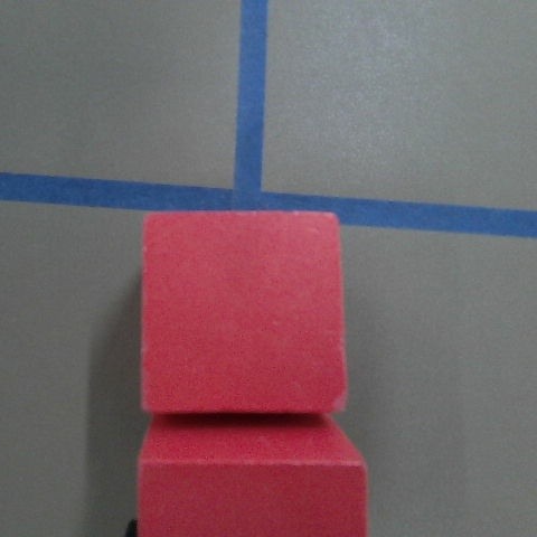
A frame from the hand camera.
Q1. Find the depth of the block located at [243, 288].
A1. Roughly 12.8 centimetres.

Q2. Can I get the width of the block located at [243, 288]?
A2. Roughly 4.9 centimetres.

